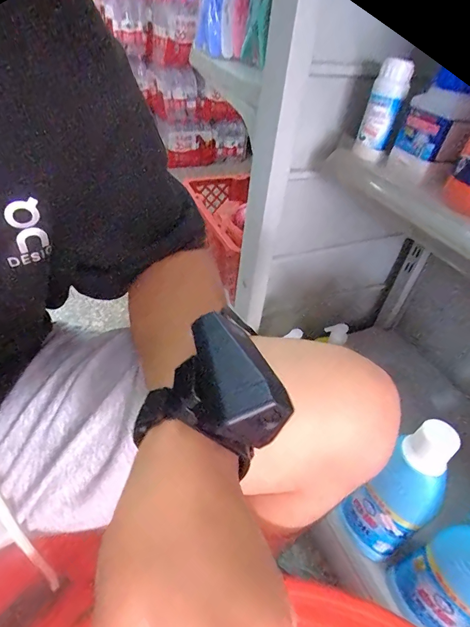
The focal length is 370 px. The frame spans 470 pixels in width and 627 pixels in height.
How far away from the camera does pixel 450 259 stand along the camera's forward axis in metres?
0.384

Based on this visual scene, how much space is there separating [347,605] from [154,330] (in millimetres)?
289

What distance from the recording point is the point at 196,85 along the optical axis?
1.554 m

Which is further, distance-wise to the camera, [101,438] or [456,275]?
[456,275]

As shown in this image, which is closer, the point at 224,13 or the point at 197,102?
the point at 224,13

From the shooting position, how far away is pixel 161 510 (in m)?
0.150

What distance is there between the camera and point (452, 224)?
39.6cm

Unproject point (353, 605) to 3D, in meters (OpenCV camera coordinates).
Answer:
(0.102, 0.252, 0.316)

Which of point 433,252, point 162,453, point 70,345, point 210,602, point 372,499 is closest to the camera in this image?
point 210,602

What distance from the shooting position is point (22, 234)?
0.723 feet

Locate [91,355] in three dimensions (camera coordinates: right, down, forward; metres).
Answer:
(-0.128, 0.037, 0.327)

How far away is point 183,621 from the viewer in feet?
0.410

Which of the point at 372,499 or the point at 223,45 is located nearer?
the point at 372,499

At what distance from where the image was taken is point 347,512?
19.95 inches

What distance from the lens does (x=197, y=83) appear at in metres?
1.541

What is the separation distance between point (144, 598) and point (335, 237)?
58.3cm

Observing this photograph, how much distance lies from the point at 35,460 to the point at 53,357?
0.088 meters

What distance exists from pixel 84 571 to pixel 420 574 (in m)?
0.424

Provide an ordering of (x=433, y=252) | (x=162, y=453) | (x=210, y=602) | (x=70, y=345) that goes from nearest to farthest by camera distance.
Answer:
(x=210, y=602) → (x=162, y=453) → (x=70, y=345) → (x=433, y=252)

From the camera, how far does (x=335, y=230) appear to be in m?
0.600

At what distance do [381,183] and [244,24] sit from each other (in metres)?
0.367

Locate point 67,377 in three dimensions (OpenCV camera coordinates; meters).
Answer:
(-0.145, 0.055, 0.317)

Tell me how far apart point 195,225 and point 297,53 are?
256 mm
